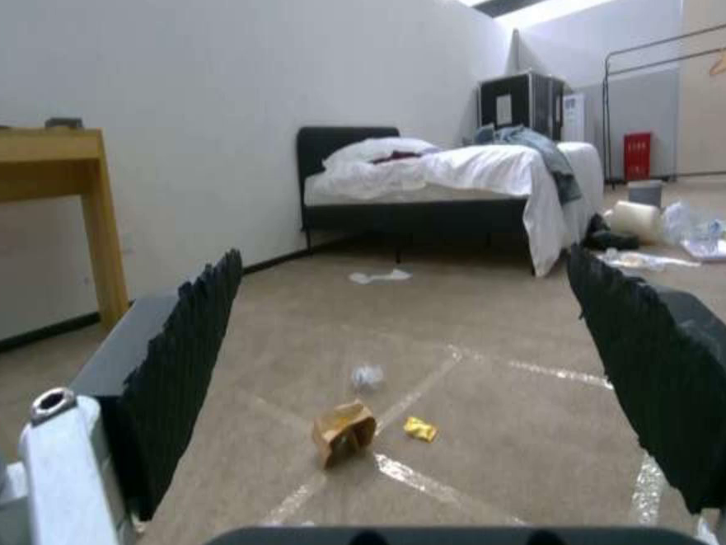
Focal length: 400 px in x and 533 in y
| which farther the carton @ column 342, row 431 vs pixel column 617, row 35 | Pixel column 617, row 35 |
| excess range of pixel column 533, row 124 relative to pixel column 675, row 221 | 2.93 metres |
| lens-to-pixel column 455, row 15 distance | 5.36 metres |
| depth of pixel column 205, row 171 | 2.83 metres |
| camera depth of pixel column 565, row 331 | 1.53 metres |
| the carton @ column 342, row 431 distance from pixel column 675, row 221 | 2.58 metres |
| pixel column 309, row 100 depth (from camera) | 3.52 metres |
